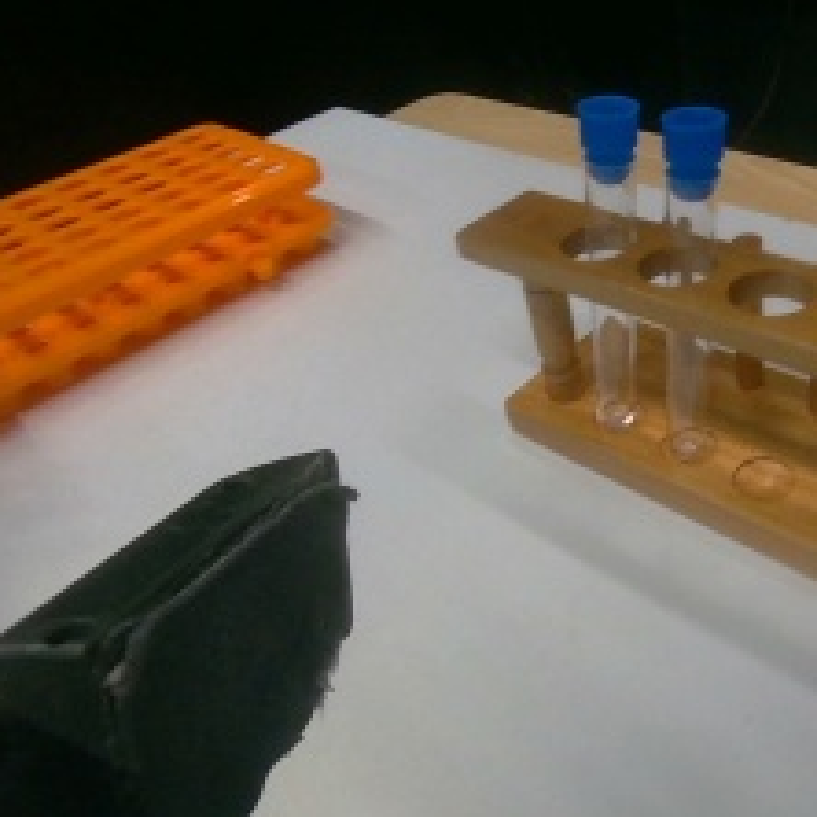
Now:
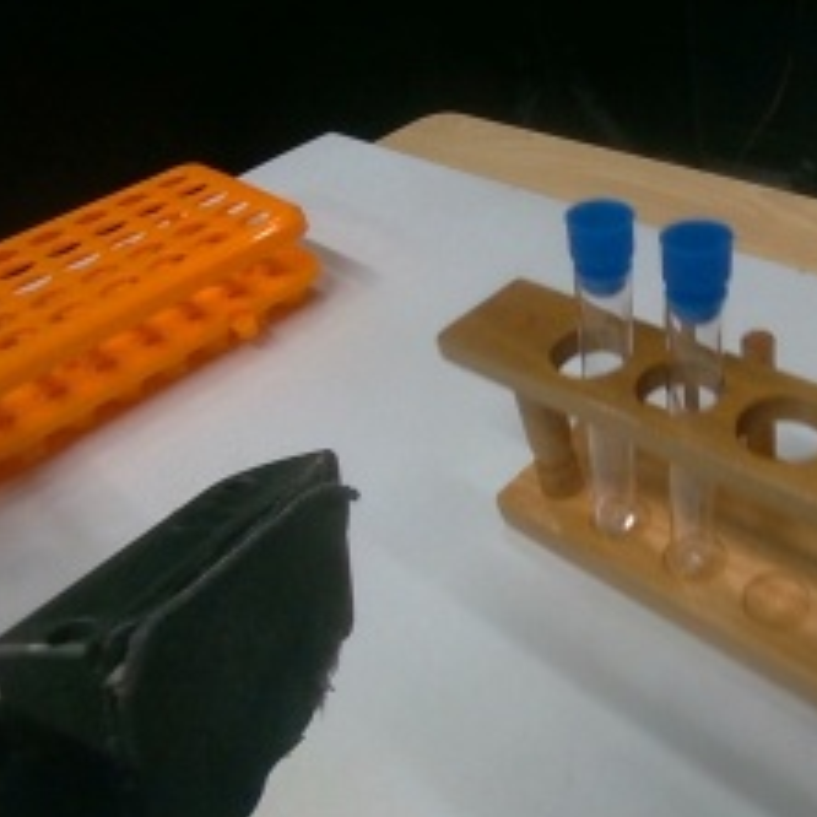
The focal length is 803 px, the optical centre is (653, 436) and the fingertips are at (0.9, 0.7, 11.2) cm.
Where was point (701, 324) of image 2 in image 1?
[696, 202]
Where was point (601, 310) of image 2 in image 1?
[607, 212]
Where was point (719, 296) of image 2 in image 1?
[713, 175]
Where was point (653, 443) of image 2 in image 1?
[652, 309]
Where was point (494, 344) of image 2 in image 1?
[509, 237]
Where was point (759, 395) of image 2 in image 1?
[748, 271]
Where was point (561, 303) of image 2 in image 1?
[570, 208]
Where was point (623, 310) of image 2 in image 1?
[627, 211]
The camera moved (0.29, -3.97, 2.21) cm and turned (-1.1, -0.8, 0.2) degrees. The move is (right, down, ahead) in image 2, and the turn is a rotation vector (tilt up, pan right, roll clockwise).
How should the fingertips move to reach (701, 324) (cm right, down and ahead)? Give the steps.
Match in image 1: (696, 202)
Lens distortion: small
Corrected for the turn = (696, 202) rotated by (1.1, 0.8, -0.2) degrees = (707, 185)
Parallax in y = 185 - 324 = -139 px
Pixels from centre = 185 - 436 = -251 px
Depth = (focal length · move down - pixels from centre · move ahead) / parallax = (803 · (-3.97) - (-251) · 2.21) / (-139) = (-3187.91 - (-554.71)) / (-139) = -2633.2 / (-139) = 18.9 cm
Right of the camera = (x - centre x) · depth / focal length = (701 - 653) · 18.9 / 803 = 1.1 cm
Down from the camera = (y - centre y) · depth / focal length = (324 - 436) · 18.9 / 803 = -2.6 cm
From the fingertips = (right, down, depth) - fingertips = (1.1, -2.6, 18.9) - (0.9, 0.7, 11.2) = (0.2, -3.3, 7.7) cm
Is that point where the fingertips would close? no
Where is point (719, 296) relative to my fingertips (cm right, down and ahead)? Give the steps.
Match in image 1: (713, 175)
Lens distortion: small
Corrected for the turn = (713, 175) rotated by (1.1, 0.8, -0.2) degrees = (724, 157)
Parallax in y = 157 - 296 = -139 px
Pixels from centre = 157 - 436 = -279 px
Depth = (focal length · move down - pixels from centre · move ahead) / parallax = (803 · (-3.97) - (-279) · 2.21) / (-139) = (-3187.91 - (-616.59)) / (-139) = -2571.32 / (-139) = 18.5 cm
Right of the camera = (x - centre x) · depth / focal length = (719 - 653) · 18.5 / 803 = 1.5 cm
Down from the camera = (y - centre y) · depth / focal length = (296 - 436) · 18.5 / 803 = -3.2 cm
From the fingertips = (right, down, depth) - fingertips = (1.5, -3.2, 18.5) - (0.9, 0.7, 11.2) = (0.6, -3.9, 7.3) cm
Is that point where the fingertips would close? no
